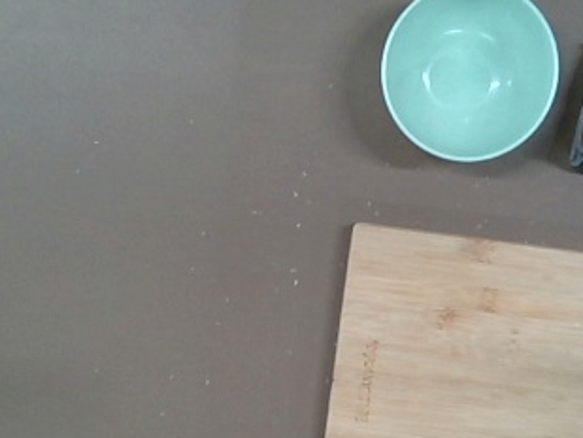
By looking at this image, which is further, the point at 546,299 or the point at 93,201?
the point at 93,201

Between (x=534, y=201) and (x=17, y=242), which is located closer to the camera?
(x=534, y=201)

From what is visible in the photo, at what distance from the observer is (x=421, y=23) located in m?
0.515

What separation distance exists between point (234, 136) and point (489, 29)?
20.2 cm

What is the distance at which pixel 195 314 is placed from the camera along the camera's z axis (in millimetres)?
583

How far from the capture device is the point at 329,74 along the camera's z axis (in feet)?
1.834

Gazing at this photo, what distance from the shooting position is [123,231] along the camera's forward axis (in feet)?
1.909

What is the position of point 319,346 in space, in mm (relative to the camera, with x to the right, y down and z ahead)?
(23, 102, 577)

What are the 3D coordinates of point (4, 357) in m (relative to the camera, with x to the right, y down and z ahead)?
(-0.232, 0.113, 0.599)

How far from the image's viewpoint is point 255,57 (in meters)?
0.562

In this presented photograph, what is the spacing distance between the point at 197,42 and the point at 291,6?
7.5cm

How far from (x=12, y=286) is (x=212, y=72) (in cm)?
23.3

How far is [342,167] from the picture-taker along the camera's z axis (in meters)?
0.564

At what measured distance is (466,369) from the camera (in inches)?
21.80

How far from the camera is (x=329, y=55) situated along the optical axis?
0.558 metres

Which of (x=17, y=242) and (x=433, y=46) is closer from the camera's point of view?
(x=433, y=46)

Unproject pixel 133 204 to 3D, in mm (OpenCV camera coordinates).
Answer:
(-122, -10, 579)

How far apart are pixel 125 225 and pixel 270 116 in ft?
0.466

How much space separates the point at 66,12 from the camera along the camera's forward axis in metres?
0.571

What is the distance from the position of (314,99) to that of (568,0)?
20.1 cm

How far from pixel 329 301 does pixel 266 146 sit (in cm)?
12.9
